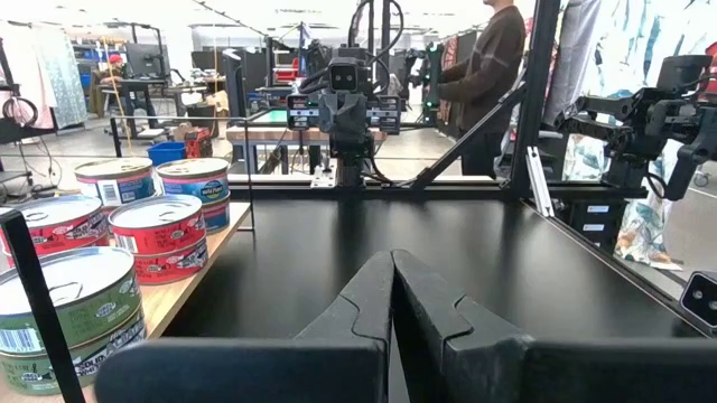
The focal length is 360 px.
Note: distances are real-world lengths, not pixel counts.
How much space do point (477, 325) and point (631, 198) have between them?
878 millimetres

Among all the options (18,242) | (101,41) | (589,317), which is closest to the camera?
(18,242)

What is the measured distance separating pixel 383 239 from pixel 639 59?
2.255 meters

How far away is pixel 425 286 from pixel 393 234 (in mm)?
495

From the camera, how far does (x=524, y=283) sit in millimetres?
437

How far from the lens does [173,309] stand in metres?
0.324

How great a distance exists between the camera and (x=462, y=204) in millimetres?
707

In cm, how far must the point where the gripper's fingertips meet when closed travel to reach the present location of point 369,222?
51.4

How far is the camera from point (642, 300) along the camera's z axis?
40.7 centimetres

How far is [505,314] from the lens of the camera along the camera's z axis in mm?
382

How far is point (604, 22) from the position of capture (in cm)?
223.5

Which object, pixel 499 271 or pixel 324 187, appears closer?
pixel 499 271

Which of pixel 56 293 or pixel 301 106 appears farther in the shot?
pixel 301 106

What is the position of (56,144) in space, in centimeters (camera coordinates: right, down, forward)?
(-341.0, -67.8, 402.3)

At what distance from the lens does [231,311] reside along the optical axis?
1.267 ft

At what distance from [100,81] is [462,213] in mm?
4725

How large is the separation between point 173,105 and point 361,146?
3983 mm

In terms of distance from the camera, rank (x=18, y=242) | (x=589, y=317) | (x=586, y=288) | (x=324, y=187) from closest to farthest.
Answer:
1. (x=18, y=242)
2. (x=589, y=317)
3. (x=586, y=288)
4. (x=324, y=187)

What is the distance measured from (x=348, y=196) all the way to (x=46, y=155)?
473.9cm

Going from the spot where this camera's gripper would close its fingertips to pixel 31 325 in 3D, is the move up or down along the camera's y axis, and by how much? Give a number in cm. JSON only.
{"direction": "down", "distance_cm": 5.2}

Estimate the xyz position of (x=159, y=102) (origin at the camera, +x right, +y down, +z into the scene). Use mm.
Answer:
(-2193, -1124, 3928)

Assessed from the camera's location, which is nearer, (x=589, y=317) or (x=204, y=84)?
(x=589, y=317)

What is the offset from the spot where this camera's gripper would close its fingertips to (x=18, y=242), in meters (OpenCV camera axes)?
(-0.169, -0.002, 0.058)

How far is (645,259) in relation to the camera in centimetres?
208.1

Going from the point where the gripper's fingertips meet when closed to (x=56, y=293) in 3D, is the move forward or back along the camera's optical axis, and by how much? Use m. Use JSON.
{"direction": "forward", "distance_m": 0.117}

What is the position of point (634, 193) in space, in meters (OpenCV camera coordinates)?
(0.569, -0.026, 0.748)

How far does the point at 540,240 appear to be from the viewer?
0.557 metres
